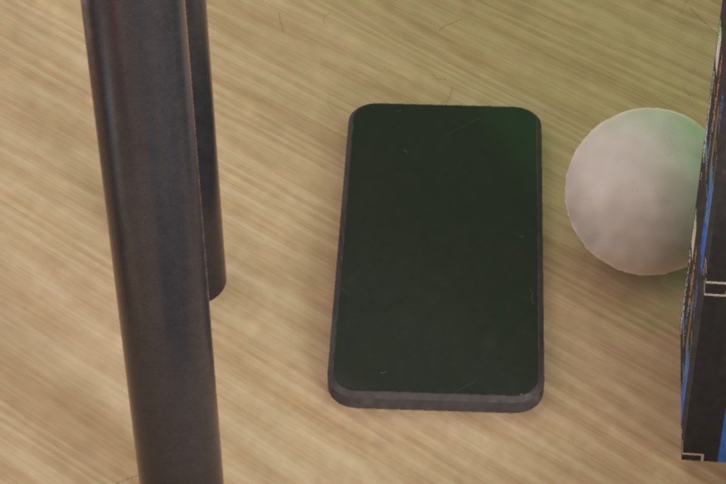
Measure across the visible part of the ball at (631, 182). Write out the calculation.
True span ≈ 5.5 cm
Opposite edges: (620, 270), (641, 108)
Span in pixels = √((641 − 620)² + (270 − 108)²) = 163 px
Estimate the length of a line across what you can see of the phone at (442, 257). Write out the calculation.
True span ≈ 7.0 cm
Opposite edges: (337, 255), (542, 260)
Span in pixels = √((542 − 337)² + (260 − 255)²) = 205 px
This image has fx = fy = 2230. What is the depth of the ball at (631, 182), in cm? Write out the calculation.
Depth = focal length × true span ÷ span in pixels = 2230 × 5.5 ÷ 163 = 75.2 cm
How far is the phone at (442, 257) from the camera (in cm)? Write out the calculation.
Depth = focal length × true span ÷ span in pixels = 2230 × 7.0 ÷ 205 = 76.1 cm
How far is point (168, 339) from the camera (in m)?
0.60
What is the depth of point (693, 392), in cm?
68.6
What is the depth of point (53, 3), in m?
0.88
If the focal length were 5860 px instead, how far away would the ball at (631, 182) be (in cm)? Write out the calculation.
Depth = focal length × true span ÷ span in pixels = 5860 × 5.5 ÷ 163 = 197.7 cm
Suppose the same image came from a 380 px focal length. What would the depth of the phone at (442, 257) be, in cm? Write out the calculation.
Depth = focal length × true span ÷ span in pixels = 380 × 7.0 ÷ 205 = 13.0 cm
